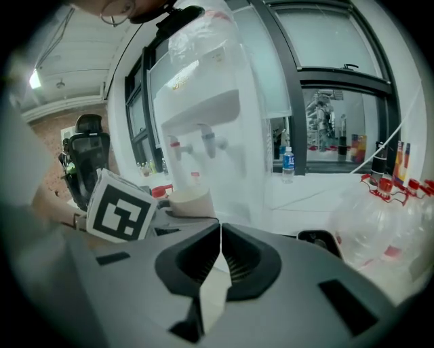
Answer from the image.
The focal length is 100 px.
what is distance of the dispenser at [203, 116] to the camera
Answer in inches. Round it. 8 inches
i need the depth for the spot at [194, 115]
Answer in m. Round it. 0.21 meters
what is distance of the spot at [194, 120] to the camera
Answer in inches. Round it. 9 inches
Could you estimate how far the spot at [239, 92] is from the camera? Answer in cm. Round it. 14 centimeters
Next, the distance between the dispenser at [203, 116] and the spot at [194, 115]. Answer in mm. 21 millimeters
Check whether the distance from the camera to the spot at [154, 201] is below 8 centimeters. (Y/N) N
